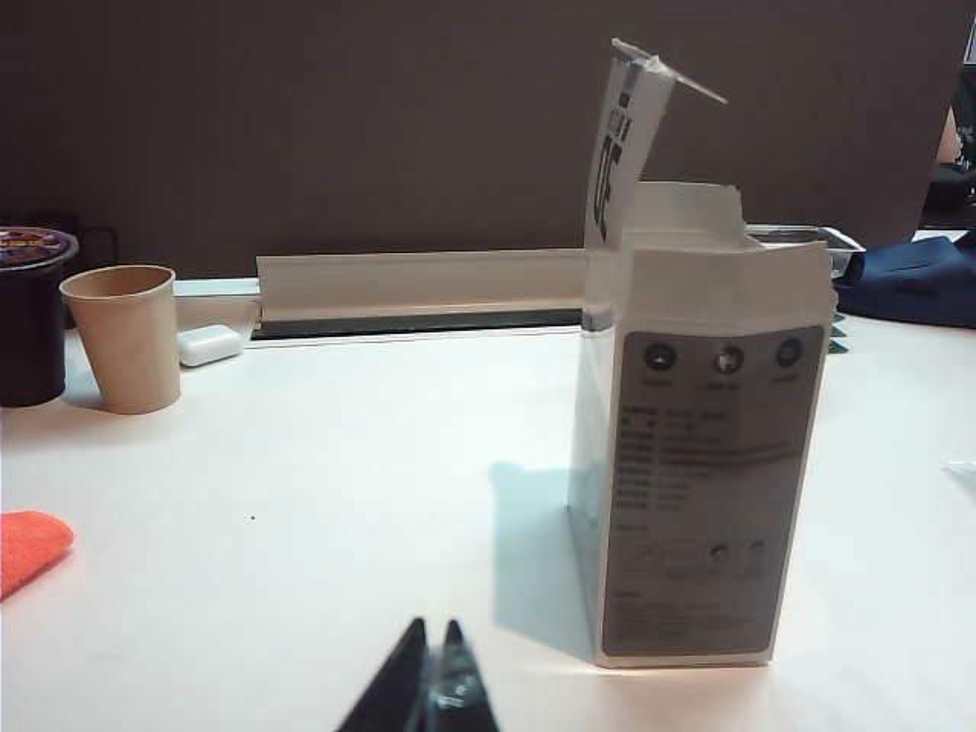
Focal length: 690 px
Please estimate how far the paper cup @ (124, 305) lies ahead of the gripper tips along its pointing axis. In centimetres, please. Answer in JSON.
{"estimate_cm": 36.0}
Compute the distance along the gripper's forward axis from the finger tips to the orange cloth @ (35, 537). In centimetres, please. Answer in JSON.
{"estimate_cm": 19.7}
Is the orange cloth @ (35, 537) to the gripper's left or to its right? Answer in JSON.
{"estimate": "left"}
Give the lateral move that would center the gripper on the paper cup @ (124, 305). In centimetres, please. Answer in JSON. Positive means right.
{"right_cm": -24.6}
